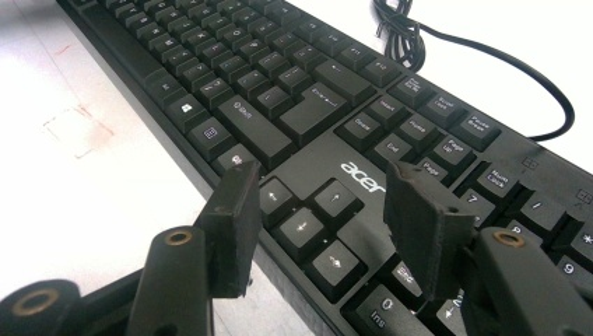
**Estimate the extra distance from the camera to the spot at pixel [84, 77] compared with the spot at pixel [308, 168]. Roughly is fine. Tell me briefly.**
Around 3in deeper.

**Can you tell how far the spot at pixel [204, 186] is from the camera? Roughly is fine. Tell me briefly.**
6in or so.

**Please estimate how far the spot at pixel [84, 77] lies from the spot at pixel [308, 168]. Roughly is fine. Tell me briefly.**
About 7in, straight-line.

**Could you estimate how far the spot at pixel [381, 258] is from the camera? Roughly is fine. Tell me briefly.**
About 5in from the camera.

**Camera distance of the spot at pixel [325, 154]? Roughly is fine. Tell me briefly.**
About 6in.

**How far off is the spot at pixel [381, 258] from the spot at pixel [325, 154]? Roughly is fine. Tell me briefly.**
Approximately 2in.

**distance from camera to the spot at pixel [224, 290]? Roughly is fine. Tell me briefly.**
About 3in from the camera.

